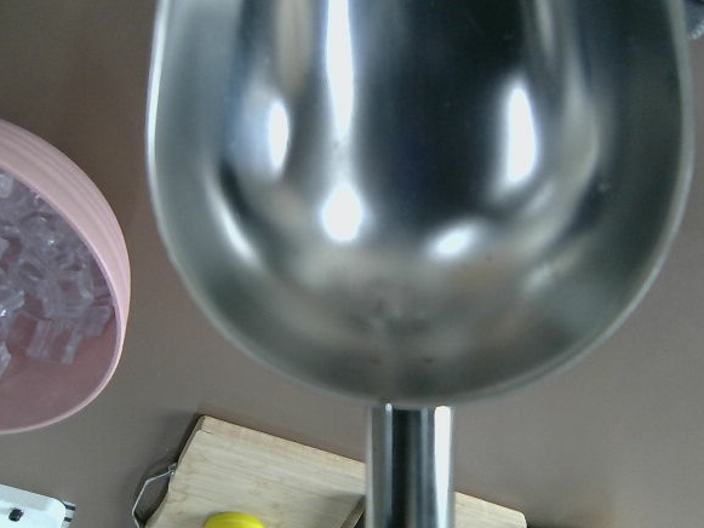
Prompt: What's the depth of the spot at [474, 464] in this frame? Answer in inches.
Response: I'd estimate 20.2 in.

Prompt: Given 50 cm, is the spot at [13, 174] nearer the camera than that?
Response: Yep

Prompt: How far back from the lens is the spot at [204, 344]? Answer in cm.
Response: Approximately 42.9 cm.

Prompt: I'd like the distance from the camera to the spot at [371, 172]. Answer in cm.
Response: Approximately 12.6 cm.

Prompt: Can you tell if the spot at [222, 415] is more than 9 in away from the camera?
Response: Yep

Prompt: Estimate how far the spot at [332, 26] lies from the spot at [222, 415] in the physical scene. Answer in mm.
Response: Looks like 405 mm.

